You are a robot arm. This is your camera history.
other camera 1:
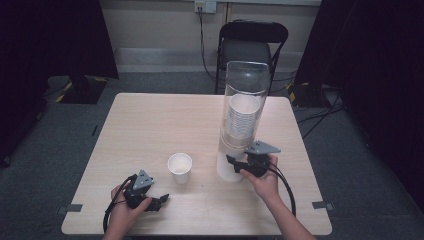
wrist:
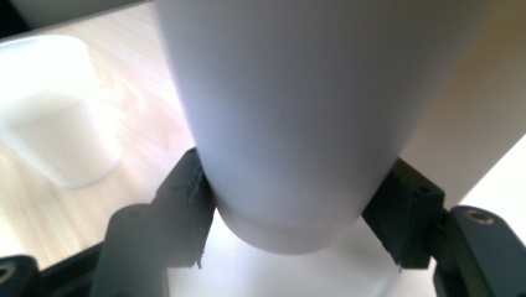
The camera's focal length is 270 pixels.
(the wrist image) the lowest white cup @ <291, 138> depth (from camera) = 1.9 in
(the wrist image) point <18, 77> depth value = 7.5 in
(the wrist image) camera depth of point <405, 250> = 2.8 in
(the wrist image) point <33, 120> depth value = 6.1 in
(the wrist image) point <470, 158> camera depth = 3.8 in
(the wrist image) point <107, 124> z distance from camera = 8.1 in
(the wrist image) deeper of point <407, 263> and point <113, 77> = point <113, 77>
